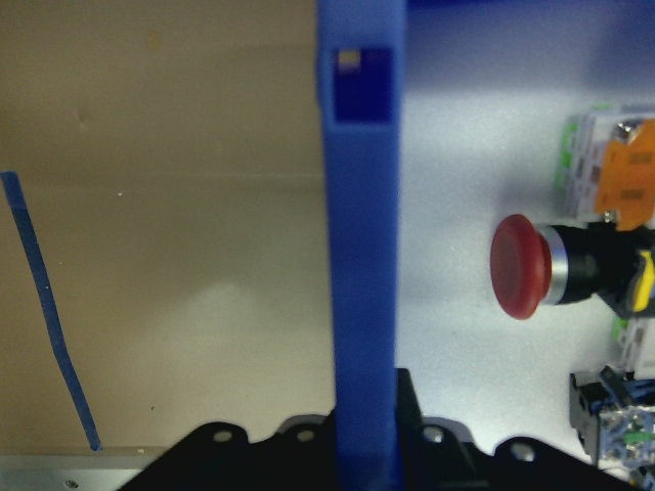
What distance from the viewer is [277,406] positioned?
0.349 metres

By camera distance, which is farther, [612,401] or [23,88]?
[23,88]

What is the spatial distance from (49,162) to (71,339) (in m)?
0.125

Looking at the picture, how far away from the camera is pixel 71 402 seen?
0.347 meters

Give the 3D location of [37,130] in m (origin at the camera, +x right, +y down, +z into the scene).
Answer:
(-0.160, -0.063, 0.257)

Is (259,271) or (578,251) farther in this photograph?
(259,271)

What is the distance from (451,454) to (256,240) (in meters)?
0.202

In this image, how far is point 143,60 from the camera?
24.1 centimetres

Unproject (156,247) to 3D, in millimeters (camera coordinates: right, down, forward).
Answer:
(-107, 1, 289)

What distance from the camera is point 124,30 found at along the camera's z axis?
0.768 ft

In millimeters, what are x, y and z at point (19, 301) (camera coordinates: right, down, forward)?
(-204, 36, 308)

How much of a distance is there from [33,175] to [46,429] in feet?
0.679

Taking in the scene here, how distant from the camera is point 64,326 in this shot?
1.038 feet

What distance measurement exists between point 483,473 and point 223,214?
215mm

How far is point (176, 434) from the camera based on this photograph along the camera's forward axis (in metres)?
0.362

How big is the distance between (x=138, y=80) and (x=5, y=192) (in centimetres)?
10.9

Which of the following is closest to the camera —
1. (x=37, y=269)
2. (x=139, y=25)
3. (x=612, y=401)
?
(x=612, y=401)

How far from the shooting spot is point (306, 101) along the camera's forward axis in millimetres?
250

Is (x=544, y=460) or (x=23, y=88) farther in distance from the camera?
(x=23, y=88)

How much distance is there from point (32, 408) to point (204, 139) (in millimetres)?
252

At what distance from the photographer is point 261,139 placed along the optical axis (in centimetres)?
25.9

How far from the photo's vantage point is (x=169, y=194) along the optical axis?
27.3cm

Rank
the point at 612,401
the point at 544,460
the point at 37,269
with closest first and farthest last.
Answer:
the point at 544,460 → the point at 612,401 → the point at 37,269
